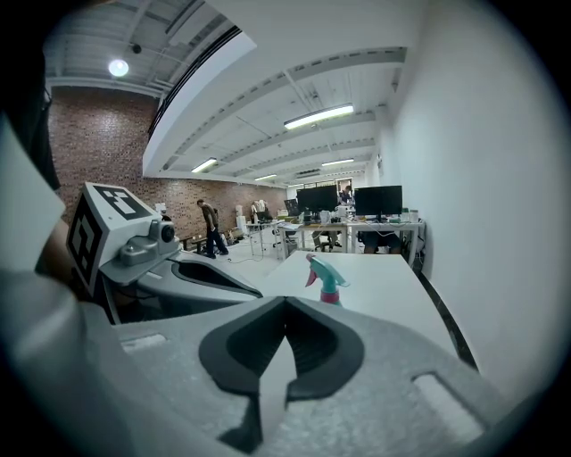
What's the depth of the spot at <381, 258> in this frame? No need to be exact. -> 58cm
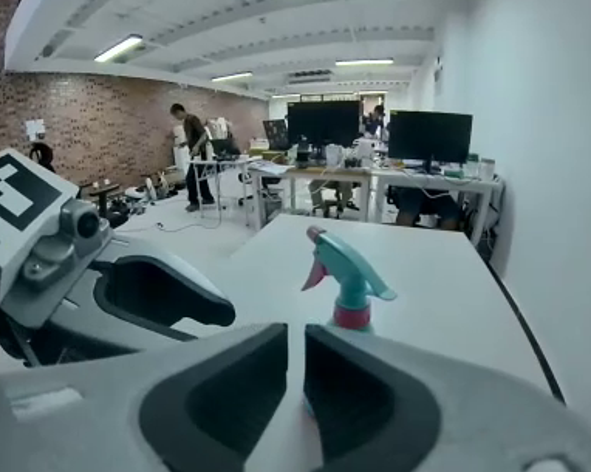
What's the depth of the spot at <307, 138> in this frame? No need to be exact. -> 176cm
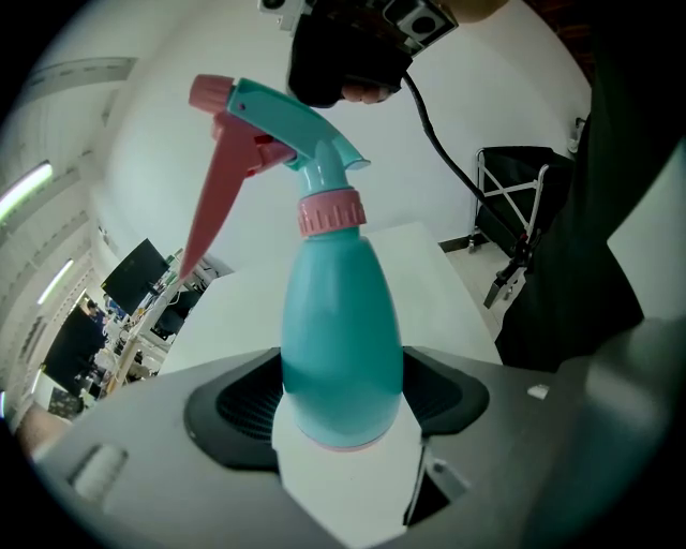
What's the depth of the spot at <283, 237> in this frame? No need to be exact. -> 124cm
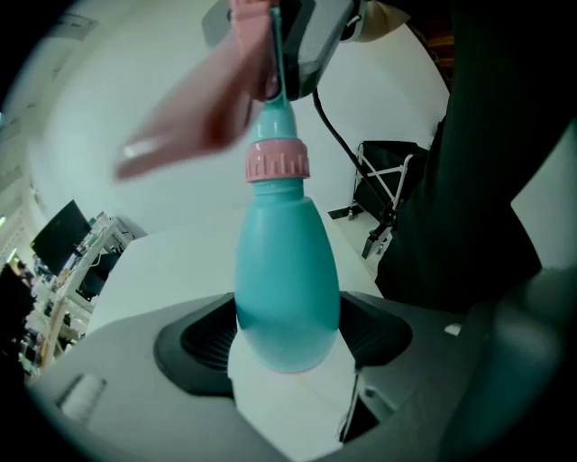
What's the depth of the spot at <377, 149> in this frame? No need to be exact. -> 84cm
